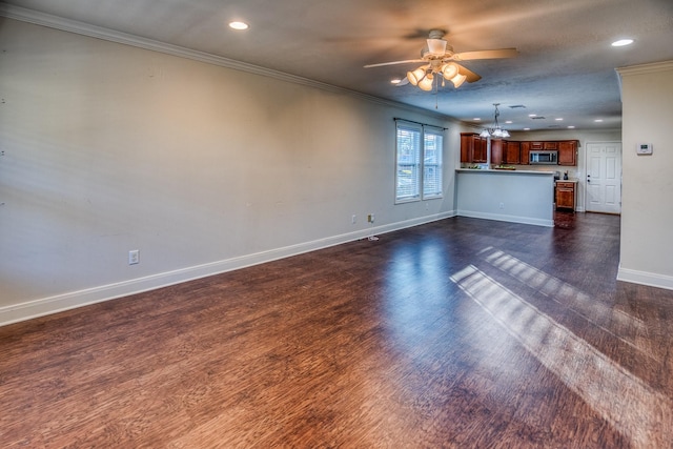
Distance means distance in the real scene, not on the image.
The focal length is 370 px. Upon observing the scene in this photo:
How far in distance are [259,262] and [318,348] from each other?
7.98 feet

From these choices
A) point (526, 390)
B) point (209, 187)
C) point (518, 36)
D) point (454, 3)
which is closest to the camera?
point (526, 390)

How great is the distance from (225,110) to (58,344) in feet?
9.29

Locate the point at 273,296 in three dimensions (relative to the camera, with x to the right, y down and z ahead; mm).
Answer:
(-626, 716, 3725)

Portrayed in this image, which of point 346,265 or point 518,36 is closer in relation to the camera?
point 518,36

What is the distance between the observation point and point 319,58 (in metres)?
4.15

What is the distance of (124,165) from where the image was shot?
3.60 metres

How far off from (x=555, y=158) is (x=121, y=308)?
11.6 meters

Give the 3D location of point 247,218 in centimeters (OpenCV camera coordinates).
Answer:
(-112, -8, 470)

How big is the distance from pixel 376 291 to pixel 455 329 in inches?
40.9

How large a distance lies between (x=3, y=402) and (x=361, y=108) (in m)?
5.56

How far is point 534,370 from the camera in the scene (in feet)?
7.73

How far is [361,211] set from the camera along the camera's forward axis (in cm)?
649

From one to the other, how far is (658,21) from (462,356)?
10.1 ft

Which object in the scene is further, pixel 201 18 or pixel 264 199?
pixel 264 199

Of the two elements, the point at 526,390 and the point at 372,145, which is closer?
the point at 526,390

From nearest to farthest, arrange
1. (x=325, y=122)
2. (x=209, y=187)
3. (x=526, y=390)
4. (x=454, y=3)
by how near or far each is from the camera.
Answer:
(x=526, y=390) → (x=454, y=3) → (x=209, y=187) → (x=325, y=122)

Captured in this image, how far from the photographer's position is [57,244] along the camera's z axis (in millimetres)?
3279

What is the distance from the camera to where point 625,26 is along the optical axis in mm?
3096

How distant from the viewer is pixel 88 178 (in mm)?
3393

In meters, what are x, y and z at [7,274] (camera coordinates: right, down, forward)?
(-2.70, 0.41, 3.05)

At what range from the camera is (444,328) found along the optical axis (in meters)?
2.96

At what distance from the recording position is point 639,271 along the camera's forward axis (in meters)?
4.16
